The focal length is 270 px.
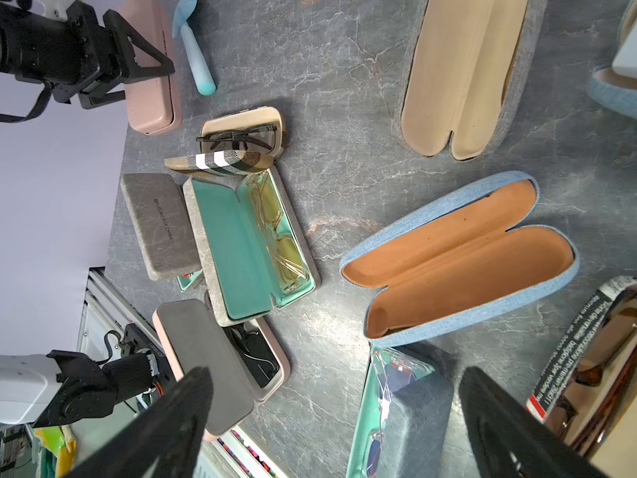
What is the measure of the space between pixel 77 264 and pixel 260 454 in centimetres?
58.2

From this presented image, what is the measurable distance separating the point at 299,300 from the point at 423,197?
0.581 feet

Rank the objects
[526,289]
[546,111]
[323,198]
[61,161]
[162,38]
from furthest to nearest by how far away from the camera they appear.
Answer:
1. [61,161]
2. [162,38]
3. [323,198]
4. [546,111]
5. [526,289]

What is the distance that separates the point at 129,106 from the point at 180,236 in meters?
0.164

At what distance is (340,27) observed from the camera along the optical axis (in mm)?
290

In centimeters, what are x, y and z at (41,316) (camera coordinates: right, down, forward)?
(-61.2, 15.9, 63.1)

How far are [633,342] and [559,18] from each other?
218mm

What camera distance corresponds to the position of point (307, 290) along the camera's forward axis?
0.297m

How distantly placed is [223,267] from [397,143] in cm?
21.1

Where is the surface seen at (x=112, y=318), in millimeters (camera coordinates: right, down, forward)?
(-431, 155, 591)

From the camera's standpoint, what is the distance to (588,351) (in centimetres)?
16.3

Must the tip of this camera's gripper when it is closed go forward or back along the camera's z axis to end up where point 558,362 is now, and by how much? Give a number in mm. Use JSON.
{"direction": "forward", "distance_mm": 63}

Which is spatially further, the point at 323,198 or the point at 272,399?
the point at 272,399

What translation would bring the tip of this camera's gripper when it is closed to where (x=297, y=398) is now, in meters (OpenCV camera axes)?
(-0.029, 0.129, 0.229)

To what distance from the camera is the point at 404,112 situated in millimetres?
204

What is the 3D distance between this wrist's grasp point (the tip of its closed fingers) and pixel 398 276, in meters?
0.170

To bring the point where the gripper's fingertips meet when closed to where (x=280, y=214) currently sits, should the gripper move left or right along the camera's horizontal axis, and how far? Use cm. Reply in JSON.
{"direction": "left", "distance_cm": 4.9}

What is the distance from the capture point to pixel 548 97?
0.195 meters

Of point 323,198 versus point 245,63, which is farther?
point 245,63

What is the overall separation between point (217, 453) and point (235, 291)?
286mm

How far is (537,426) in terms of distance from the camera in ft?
0.193

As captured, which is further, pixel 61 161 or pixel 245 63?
pixel 61 161

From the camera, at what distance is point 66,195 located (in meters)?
0.571

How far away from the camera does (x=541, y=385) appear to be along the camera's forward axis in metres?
0.164

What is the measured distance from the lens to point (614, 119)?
17.6cm

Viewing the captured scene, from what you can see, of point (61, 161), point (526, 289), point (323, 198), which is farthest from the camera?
point (61, 161)

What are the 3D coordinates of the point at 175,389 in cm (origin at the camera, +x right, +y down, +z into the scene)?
(-4.4, 4.3, 8.6)
